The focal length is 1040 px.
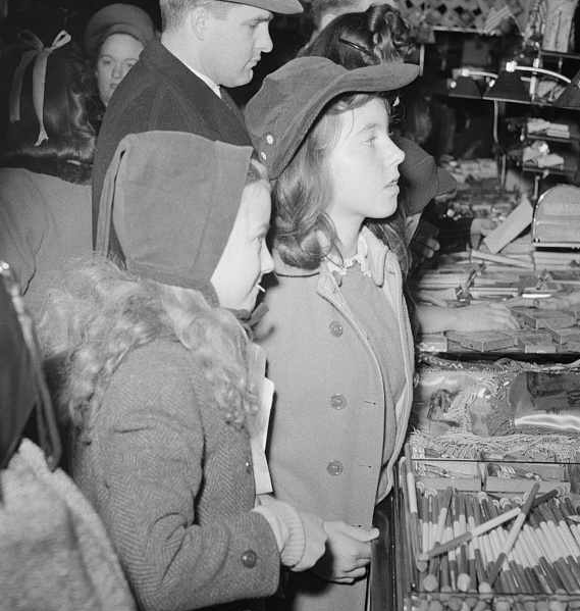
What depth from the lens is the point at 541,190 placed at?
4.39 metres

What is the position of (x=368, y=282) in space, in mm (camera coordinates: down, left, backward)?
(-50, -168, -2245)

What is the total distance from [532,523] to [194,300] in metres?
0.87

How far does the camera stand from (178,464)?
1658 millimetres

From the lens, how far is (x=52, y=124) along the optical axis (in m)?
2.12

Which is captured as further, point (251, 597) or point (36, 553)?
point (251, 597)

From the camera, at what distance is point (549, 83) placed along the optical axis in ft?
13.8

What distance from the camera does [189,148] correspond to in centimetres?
190

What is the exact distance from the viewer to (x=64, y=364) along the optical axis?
1.73m

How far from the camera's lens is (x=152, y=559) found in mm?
1610

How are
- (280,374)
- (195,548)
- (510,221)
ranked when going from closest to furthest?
1. (195,548)
2. (280,374)
3. (510,221)

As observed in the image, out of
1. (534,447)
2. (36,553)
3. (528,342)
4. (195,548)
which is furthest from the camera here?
(528,342)

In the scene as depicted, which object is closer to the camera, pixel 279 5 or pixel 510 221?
pixel 279 5

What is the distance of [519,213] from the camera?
3.95 meters

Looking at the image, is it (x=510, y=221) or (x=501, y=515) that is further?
(x=510, y=221)

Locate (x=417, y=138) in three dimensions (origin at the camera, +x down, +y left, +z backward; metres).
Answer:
(-0.51, -0.39, -3.19)

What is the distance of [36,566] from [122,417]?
1.09 ft

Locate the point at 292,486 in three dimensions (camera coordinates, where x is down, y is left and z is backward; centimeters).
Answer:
(37, 0, -211)

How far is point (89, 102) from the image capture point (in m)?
2.18

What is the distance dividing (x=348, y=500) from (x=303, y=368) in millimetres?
299

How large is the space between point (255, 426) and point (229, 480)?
171mm

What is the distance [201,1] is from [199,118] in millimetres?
256

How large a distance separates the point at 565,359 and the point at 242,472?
1.63m
